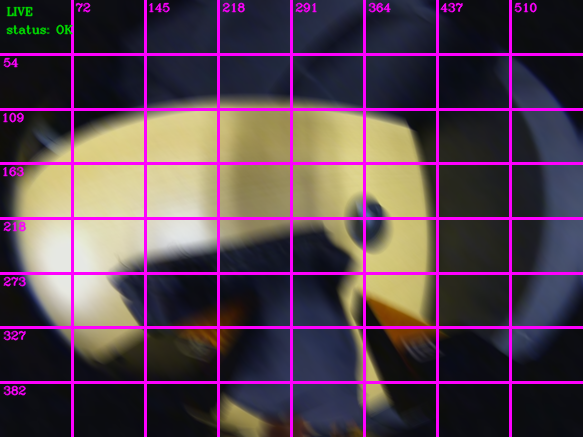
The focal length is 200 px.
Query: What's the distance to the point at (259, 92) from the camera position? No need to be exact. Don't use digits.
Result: Thirty-nine centimetres
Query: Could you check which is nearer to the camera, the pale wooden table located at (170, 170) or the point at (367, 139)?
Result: The pale wooden table located at (170, 170)
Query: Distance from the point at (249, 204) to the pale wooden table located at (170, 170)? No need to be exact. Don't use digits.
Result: Eight centimetres
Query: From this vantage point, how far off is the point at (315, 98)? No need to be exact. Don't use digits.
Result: Thirty-seven centimetres
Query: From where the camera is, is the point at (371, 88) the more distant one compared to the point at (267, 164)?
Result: Yes
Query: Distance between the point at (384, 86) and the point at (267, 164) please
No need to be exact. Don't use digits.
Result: Twenty-nine centimetres
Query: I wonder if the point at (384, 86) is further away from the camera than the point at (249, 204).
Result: Yes
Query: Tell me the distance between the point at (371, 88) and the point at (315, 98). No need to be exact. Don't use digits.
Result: Fifteen centimetres
